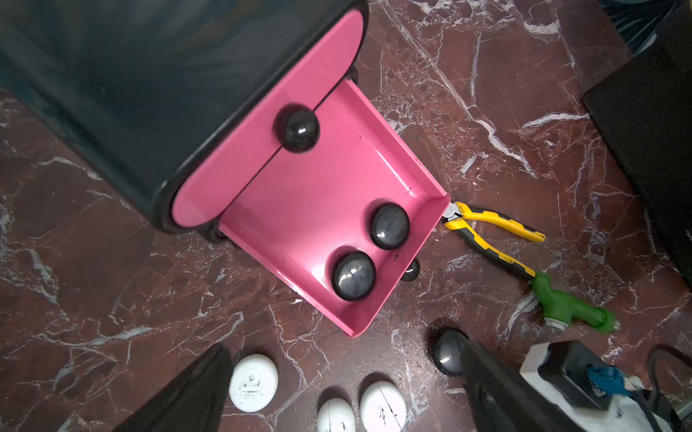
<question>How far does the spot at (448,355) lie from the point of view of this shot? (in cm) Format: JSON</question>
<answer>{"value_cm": 27.1}</answer>
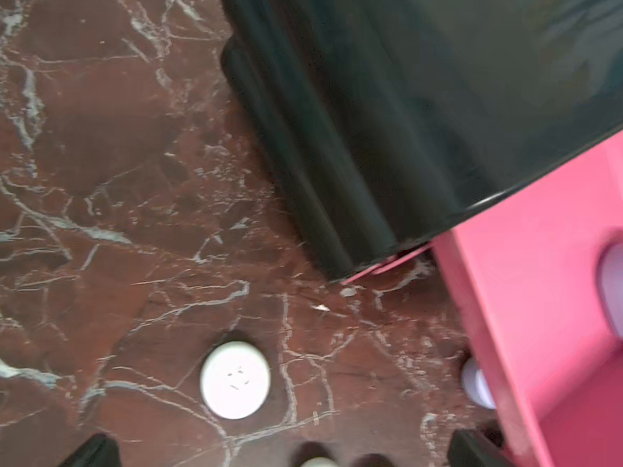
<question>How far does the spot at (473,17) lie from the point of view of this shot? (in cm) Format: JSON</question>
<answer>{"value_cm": 15.5}</answer>
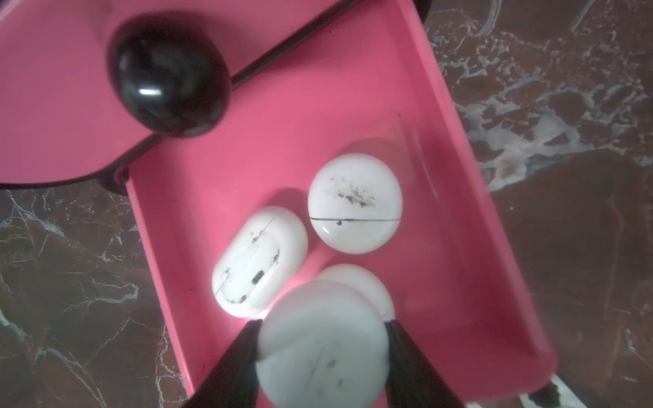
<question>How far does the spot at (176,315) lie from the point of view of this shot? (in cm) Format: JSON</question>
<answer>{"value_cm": 13.1}</answer>
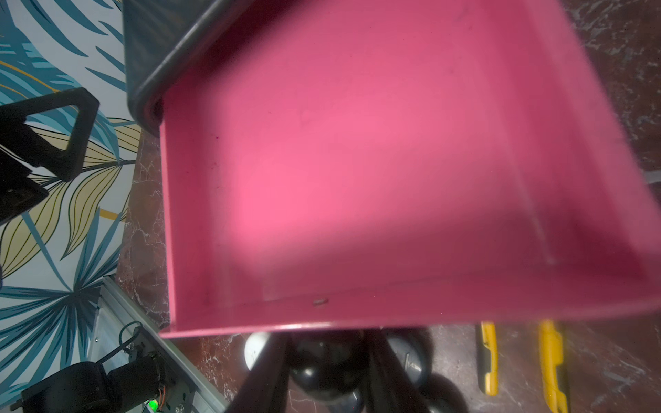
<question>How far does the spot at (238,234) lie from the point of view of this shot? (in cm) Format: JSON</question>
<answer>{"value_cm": 14.2}</answer>
